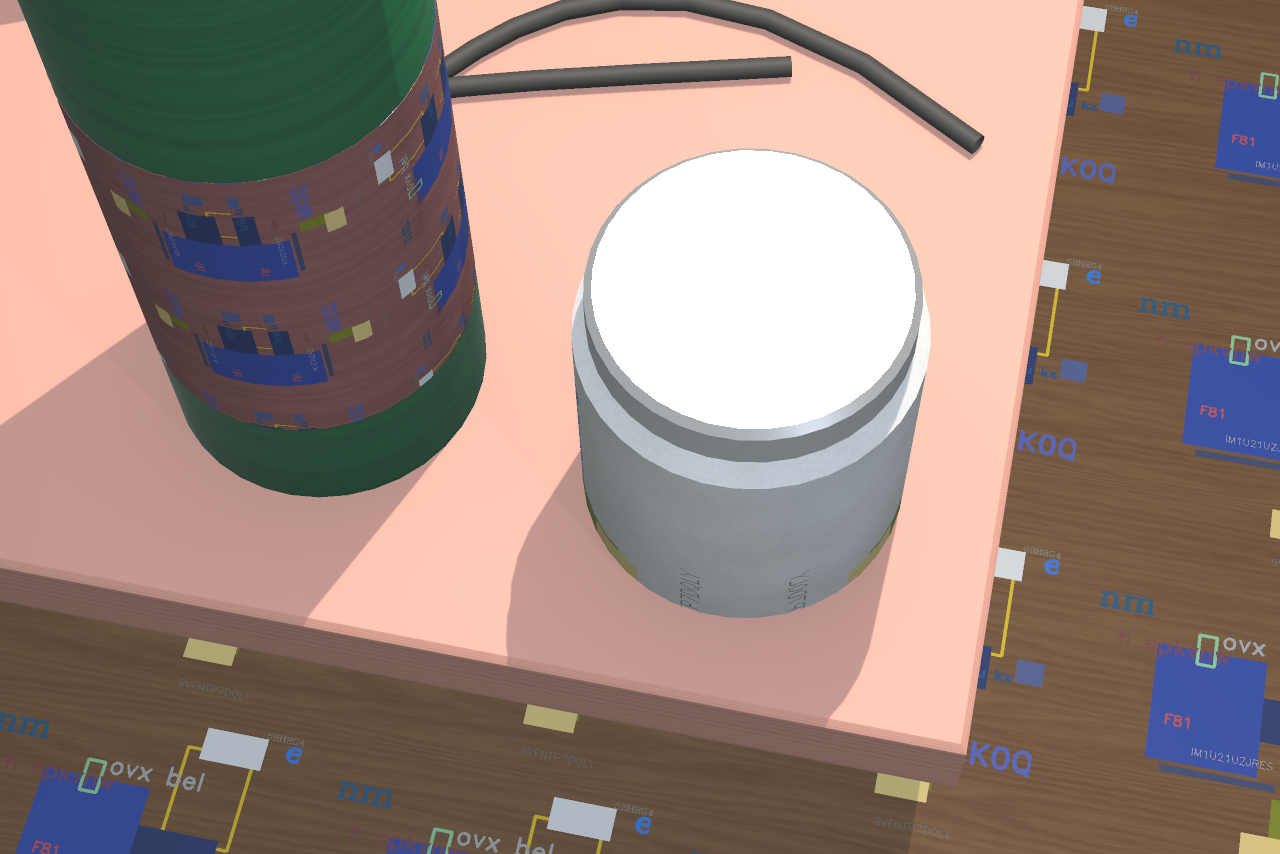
The distance from the spot at pixel (x=578, y=312) to the jar at (x=748, y=380) is 5.3 centimetres.
The picture puts the spot at pixel (x=552, y=171) at a depth of 69.1 centimetres.
The jar at (x=748, y=380) is at a depth of 54.0 centimetres.
Measured from the camera, the spot at pixel (x=358, y=187) is 52.3 centimetres away.
Of the spot at pixel (x=1229, y=310) and the spot at pixel (x=578, y=312), the one with the larger depth is the spot at pixel (x=1229, y=310).
